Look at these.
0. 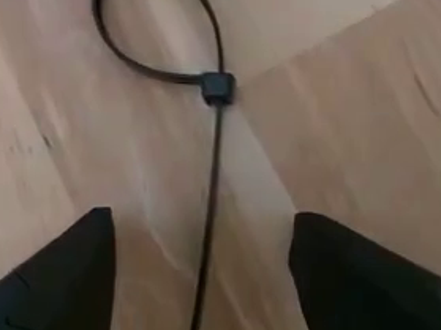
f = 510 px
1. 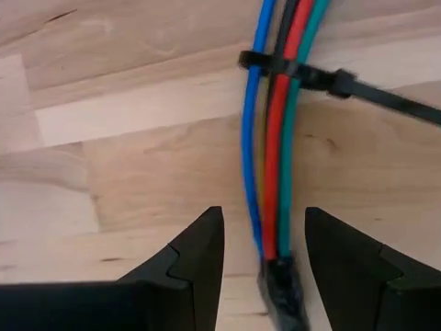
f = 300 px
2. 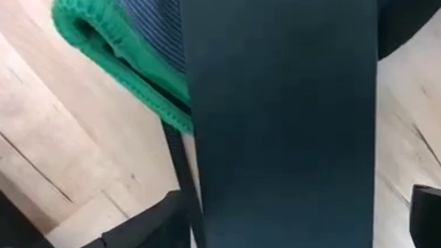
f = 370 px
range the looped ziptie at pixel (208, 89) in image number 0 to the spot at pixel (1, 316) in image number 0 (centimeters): 5.7
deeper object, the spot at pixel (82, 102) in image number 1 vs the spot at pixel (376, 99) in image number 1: spot at pixel (82, 102) in image number 1
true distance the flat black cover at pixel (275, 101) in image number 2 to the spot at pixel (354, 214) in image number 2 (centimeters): 3.4
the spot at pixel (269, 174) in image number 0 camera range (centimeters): 10.1
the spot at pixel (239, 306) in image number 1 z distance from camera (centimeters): 13.0
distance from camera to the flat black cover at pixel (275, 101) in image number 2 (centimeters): 8.3
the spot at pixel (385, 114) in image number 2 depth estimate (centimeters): 11.2
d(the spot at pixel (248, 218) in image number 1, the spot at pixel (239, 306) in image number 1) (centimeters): 4.1
